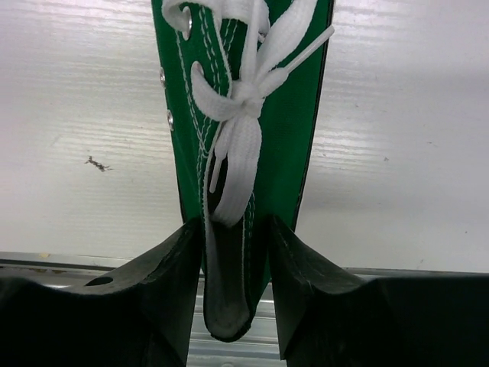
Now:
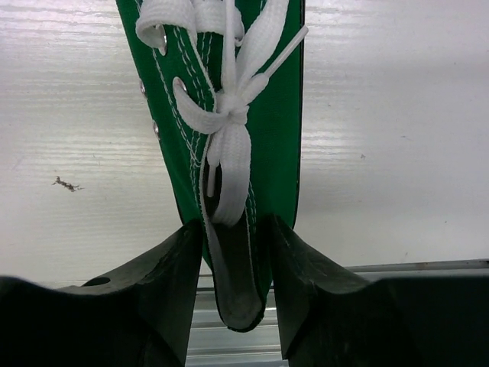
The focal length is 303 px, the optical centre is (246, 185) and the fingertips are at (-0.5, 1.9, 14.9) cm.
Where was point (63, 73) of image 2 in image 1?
[103, 58]
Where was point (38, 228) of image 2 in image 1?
[68, 204]
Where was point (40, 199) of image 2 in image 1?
[72, 177]
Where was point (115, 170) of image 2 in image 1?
[144, 154]
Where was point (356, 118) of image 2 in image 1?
[382, 120]
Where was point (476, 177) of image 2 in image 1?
out of view
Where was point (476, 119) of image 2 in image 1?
out of view
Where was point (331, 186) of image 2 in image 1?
[351, 186]
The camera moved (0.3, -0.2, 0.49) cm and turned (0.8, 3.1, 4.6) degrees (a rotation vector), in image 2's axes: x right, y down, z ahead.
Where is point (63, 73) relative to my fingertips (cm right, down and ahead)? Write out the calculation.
Same point in image 1: (103, 58)
Lens distortion: small, but the point shifts too little to triangulate reliably
Depth by eye ≈ 15.6 cm
Right of the camera ≈ -9.6 cm
Down from the camera ≈ -5.8 cm
Offset = (right, down, depth) − fingertips = (-9.6, -5.8, 15.6) − (-0.5, 1.9, 14.9) = (-9.1, -7.7, 0.7) cm
Is that point where the fingertips would close? no
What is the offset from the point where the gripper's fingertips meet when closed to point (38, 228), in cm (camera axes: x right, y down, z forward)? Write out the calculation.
Same point in image 1: (68, 204)
Lens distortion: small
Without the rotation = (68, 204) rotated by (-0.8, -3.1, -4.6) degrees = (47, 224)
Disparity in x = 47 − 38 = 9 px, too small to triangulate
Depth by eye ≈ 18.9 cm
Right of the camera = (x − centre x) × depth ÷ focal length = (38 − 246) × 18.9 ÷ 303 = -13.0 cm
Down from the camera = (y − centre y) × depth ÷ focal length = (228 − 185) × 18.9 ÷ 303 = 2.7 cm
Offset = (right, down, depth) − fingertips = (-13.0, 2.7, 18.9) − (-0.5, 1.9, 14.9) = (-12.5, 0.8, 4.0) cm
Is that point where the fingertips would close? no
